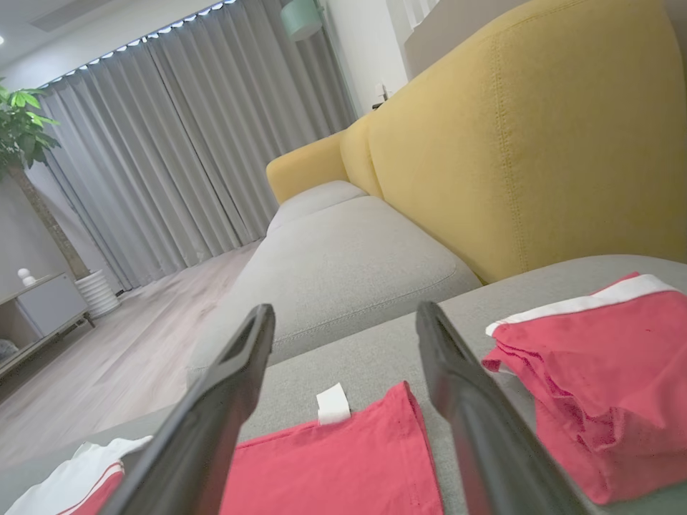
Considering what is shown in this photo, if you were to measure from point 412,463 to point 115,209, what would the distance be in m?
4.04

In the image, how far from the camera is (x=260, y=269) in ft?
3.08

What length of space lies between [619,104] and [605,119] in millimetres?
25

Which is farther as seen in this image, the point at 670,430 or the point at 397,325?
the point at 397,325

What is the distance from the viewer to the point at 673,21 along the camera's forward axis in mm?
480

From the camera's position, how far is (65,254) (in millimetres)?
2873

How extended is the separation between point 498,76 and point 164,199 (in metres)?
3.62

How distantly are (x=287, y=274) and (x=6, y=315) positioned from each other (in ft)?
8.07

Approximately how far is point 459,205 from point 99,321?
3133mm

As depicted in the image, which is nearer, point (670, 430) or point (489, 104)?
point (670, 430)

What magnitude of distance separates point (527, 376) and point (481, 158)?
1.355ft

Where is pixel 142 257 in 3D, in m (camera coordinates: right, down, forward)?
(-2.081, 0.005, 3.619)

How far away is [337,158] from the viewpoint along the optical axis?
2.69 meters

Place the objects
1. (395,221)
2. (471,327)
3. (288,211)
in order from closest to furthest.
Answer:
1. (471,327)
2. (395,221)
3. (288,211)

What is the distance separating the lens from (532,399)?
23.4cm

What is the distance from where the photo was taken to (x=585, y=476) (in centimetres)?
16.7

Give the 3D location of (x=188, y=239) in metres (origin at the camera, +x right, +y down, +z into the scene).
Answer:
(-1.587, -0.177, 3.620)

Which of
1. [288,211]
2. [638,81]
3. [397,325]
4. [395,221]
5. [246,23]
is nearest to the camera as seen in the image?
[397,325]

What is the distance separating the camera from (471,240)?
0.66 meters

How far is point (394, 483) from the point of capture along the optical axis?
203mm

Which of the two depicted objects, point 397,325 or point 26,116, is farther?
point 26,116

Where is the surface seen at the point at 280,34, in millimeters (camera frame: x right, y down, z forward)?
(-561, -1975, 3253)

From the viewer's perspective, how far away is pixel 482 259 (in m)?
0.64
